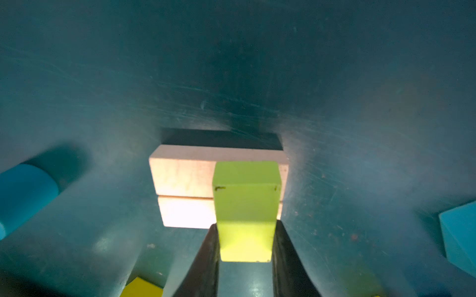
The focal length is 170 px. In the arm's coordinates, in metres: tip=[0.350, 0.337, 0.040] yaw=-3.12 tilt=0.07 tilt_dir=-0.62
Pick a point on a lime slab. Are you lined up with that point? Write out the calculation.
Lime slab: at (246, 205)
Where the gripper would land: (238, 231)
Offset right in the picture: about 0.005 m
Offset up in the picture: about 0.029 m
Picture right, in the arm's axes = (cos(yaw), sin(yaw)) = (cos(-3.12), sin(-3.12)) = (-1.000, -0.022)
Picture up, in the arm's axes = (-sin(yaw), cos(yaw)) = (0.022, -1.000)
Move = offset right * picture right + offset up * picture up = 0.005 * (-1.000, -0.022) + 0.029 * (0.022, -1.000) = (-0.004, -0.029) m
New position = tip + move = (0.350, 0.337) + (-0.004, -0.029) = (0.346, 0.308) m
Distance to move = sqrt((-0.004)^2 + (-0.029)^2) = 0.029 m
Lined up (within 0.02 m)? 0.029 >= 0.02, so no
